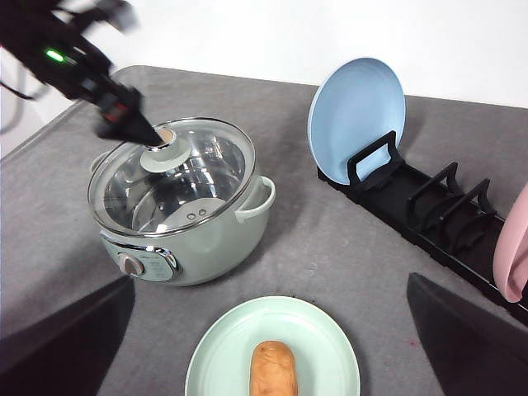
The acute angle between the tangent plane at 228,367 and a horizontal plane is 6°.
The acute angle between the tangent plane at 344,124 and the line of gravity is 20°.
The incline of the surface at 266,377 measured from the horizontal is 2°.
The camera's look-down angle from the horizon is 46°.
